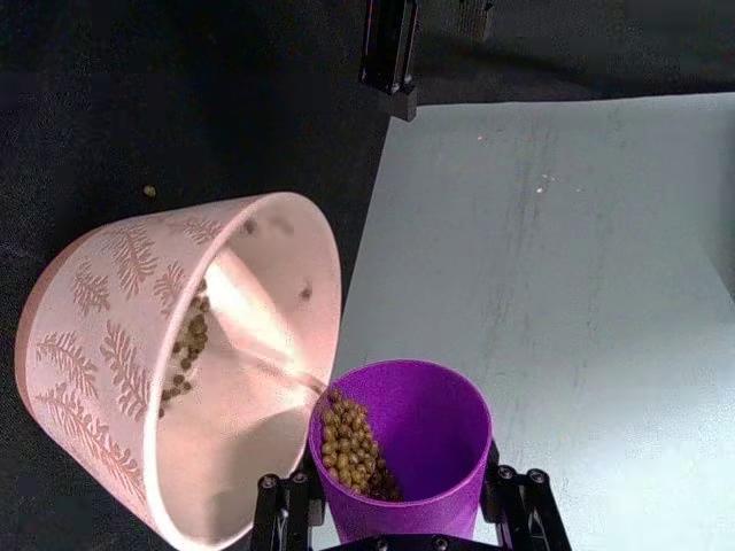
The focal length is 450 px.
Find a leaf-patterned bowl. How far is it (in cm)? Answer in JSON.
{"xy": [106, 310], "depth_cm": 13.1}
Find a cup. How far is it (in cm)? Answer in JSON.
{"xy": [427, 413], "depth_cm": 16.1}
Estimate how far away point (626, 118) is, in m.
0.748
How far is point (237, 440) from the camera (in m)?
0.216
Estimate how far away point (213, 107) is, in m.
0.235
